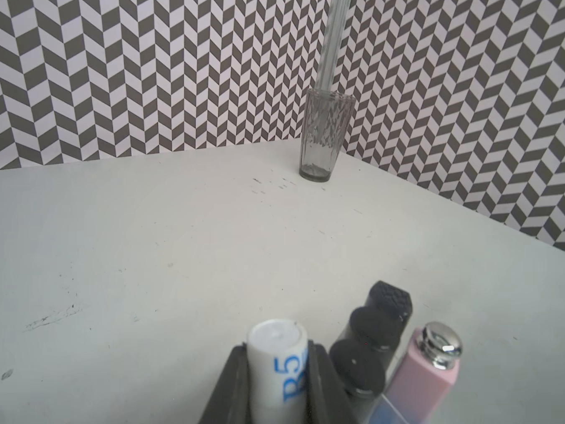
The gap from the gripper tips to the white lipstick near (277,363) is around 0.6 inches.
